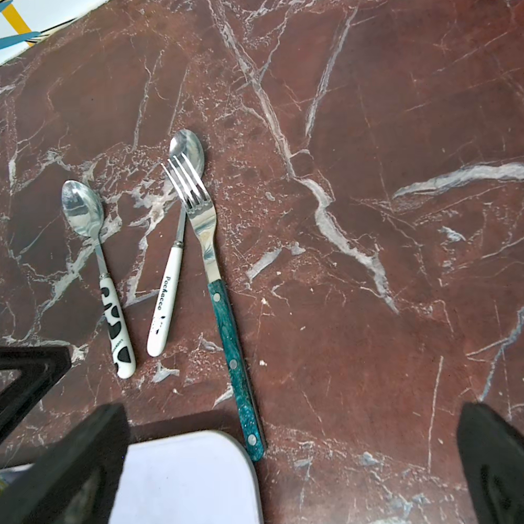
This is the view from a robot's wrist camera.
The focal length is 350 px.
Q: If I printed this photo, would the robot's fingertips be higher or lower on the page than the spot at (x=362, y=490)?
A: Higher
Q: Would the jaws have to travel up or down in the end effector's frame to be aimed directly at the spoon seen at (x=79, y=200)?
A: down
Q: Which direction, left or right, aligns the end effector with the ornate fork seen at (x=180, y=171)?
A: left
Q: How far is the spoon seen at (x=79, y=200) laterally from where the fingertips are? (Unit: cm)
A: left: 19.6
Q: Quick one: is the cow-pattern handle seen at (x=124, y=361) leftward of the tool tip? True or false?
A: True
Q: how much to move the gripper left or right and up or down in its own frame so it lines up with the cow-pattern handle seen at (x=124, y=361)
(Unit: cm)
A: left: 13.1, down: 12.8
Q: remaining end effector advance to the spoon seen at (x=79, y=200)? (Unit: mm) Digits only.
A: 235
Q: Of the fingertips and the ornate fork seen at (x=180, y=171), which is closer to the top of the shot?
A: The ornate fork seen at (x=180, y=171)
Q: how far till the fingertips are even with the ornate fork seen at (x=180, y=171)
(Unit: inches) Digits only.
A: 8.7
